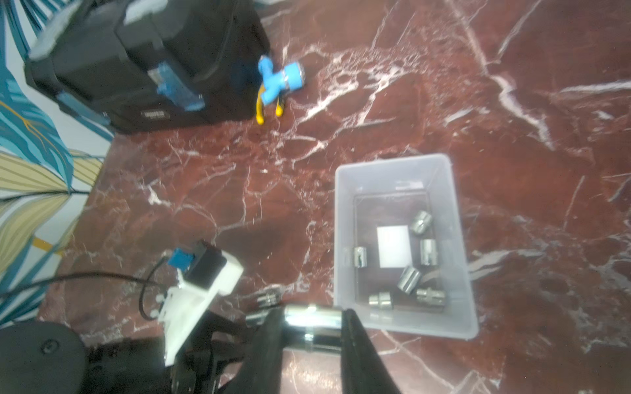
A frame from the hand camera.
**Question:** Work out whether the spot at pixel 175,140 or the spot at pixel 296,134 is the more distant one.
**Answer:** The spot at pixel 175,140.

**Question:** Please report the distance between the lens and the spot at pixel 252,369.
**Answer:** 2.5 inches.

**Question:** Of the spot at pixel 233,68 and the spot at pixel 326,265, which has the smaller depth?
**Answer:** The spot at pixel 326,265.

